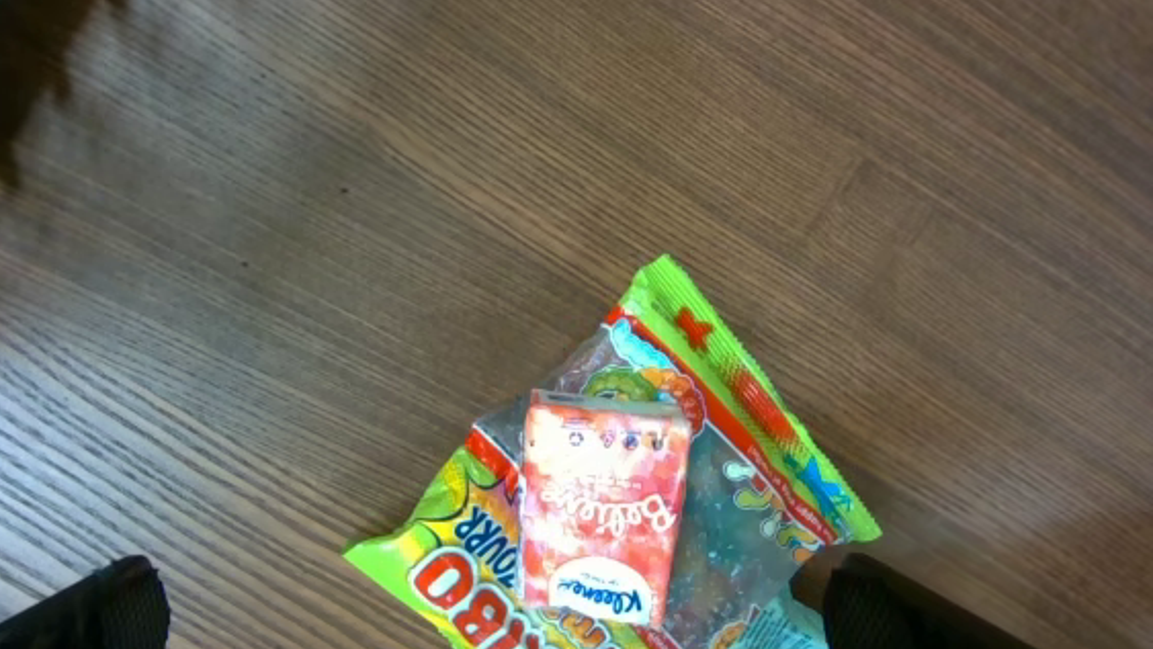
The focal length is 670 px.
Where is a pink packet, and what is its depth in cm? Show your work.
Pixel: (605, 445)
Opposite edges: (586, 613), (611, 399)
Span in the image = √((611 − 586)² + (613 − 399)²) = 215 px
Actual span ≈ 7.2 cm
Distance = focal length × actual span / span in the image = 670 × 7.2 / 215 = 22.4 cm
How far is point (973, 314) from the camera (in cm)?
26.9
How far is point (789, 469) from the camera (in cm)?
24.4
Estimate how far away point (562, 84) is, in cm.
24.5
